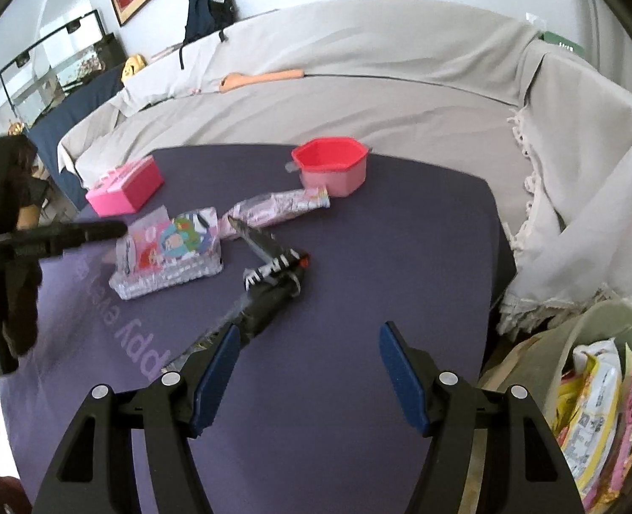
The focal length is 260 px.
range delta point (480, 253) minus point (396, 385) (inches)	3
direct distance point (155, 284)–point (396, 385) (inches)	7
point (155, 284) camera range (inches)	7
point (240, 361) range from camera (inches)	6
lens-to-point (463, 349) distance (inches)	5
